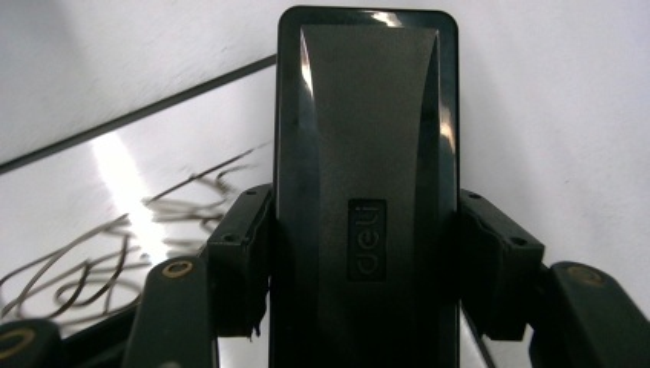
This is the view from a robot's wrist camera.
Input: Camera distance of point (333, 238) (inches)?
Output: ~3 inches
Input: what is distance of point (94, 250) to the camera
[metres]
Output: ~0.11 metres
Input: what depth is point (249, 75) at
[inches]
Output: ~5 inches
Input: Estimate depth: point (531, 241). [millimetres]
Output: ~64 millimetres
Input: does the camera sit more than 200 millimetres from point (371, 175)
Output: nope
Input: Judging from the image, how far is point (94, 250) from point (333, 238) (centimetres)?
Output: ~8 centimetres
